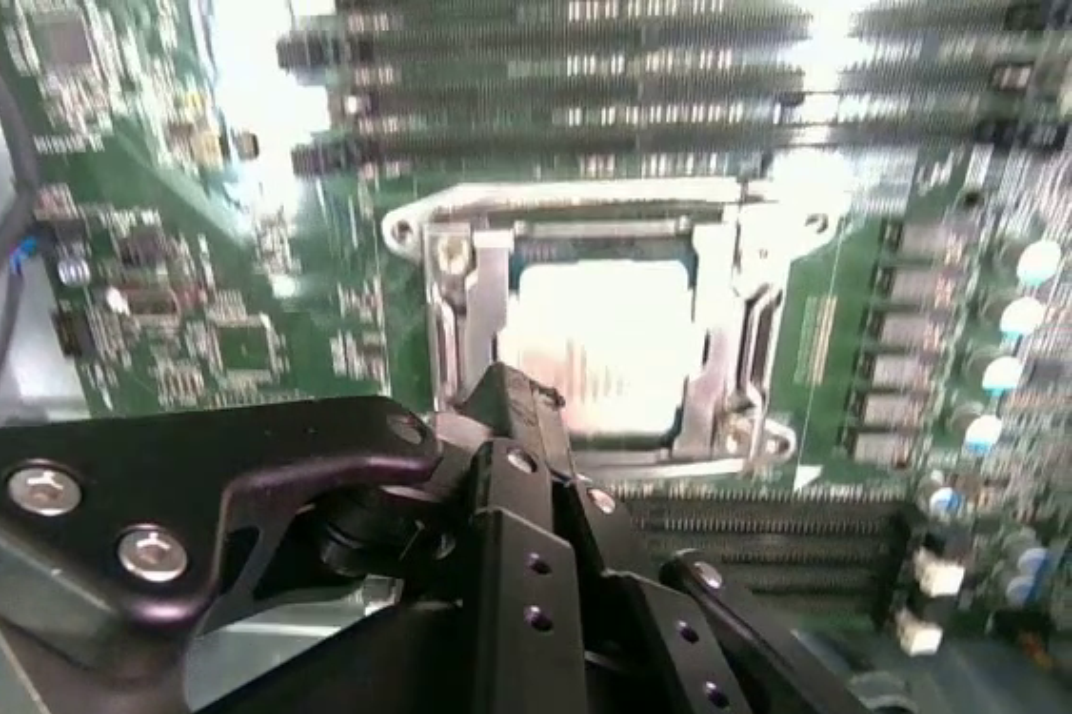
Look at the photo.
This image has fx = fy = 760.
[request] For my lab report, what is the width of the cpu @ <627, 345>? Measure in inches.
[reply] About 1.9 in
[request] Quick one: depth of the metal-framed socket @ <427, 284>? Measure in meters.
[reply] About 0.183 m
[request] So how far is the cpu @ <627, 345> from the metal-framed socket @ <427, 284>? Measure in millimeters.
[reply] About 51 mm
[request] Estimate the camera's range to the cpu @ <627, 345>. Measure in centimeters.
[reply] About 18.2 cm
